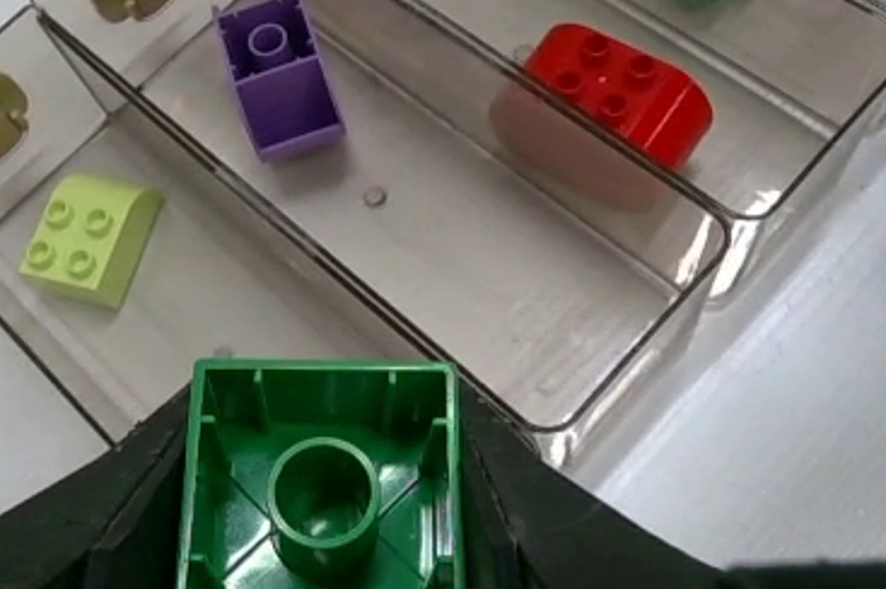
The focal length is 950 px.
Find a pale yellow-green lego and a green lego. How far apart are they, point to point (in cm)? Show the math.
Pale yellow-green lego: pixel (88, 240), depth ≈ 32.9 cm
Green lego: pixel (281, 539), depth ≈ 11.4 cm
Offset across the image ≈ 10.0 cm
Depth offset = 32.9 - 11.4 = 21.5 cm
Distance = √(offset across the image² + depth offset²) = √(10.0² + 21.5²) = 23.7 cm
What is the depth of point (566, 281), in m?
0.315
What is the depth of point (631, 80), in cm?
29.2
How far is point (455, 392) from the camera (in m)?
0.126
